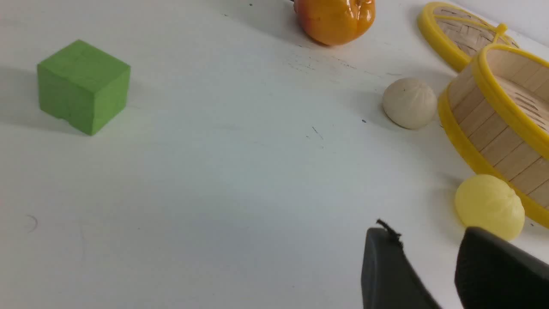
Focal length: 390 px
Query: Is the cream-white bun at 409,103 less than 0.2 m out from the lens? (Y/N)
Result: N.
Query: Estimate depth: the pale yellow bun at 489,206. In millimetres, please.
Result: Approx. 291 mm.
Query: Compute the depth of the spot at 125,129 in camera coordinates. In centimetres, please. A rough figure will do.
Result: Approx. 24 cm.
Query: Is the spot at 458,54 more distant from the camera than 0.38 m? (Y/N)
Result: Y.
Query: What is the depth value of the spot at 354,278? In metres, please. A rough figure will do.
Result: Approx. 0.23 m.
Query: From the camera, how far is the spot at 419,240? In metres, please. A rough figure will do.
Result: Approx. 0.28 m.
